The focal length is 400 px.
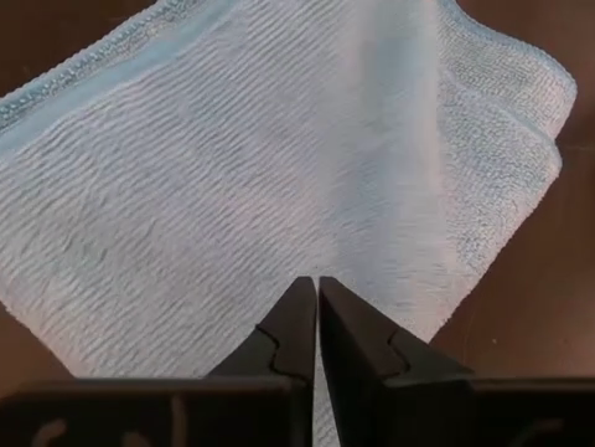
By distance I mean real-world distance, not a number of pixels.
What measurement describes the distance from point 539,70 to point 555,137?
0.033 metres

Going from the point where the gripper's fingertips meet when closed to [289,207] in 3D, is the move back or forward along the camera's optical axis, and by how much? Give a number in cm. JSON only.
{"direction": "forward", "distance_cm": 4.6}

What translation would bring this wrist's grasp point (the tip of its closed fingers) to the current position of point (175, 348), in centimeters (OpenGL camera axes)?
(-4.6, -2.1, -2.2)

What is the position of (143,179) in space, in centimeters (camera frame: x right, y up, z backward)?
(-5.4, 1.5, -13.9)

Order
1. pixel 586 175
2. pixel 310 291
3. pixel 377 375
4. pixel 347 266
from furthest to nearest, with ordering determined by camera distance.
pixel 586 175 > pixel 347 266 > pixel 310 291 > pixel 377 375

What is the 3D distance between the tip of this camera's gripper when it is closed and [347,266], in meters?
0.048

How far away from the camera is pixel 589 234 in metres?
0.187

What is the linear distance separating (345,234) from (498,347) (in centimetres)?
7.4

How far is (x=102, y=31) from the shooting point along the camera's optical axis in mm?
156

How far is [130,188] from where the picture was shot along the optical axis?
5.37 inches

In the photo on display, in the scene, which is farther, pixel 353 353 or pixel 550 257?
pixel 550 257

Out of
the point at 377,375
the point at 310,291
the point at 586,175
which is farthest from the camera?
the point at 586,175

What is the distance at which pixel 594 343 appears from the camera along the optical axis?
0.170 meters

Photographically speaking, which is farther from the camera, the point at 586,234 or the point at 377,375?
the point at 586,234

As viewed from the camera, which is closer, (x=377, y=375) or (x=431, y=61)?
(x=377, y=375)

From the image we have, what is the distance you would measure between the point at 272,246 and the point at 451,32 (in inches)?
5.33

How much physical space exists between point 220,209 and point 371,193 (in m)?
0.061

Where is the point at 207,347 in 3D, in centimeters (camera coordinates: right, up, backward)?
(-3.1, -4.2, -13.4)

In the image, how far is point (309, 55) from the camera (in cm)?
17.0

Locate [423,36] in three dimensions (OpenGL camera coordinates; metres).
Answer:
(0.058, 0.086, -0.188)

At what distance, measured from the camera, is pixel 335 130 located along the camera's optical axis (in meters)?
0.168

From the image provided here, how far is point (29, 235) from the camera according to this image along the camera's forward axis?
122 mm

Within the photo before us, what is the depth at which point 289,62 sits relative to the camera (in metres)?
0.167

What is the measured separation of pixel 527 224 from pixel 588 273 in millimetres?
35

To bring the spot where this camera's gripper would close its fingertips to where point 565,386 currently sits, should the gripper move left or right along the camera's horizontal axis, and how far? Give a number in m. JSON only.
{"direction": "right", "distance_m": 0.018}

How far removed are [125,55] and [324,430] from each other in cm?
15.0

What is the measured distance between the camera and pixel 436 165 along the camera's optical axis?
175 mm
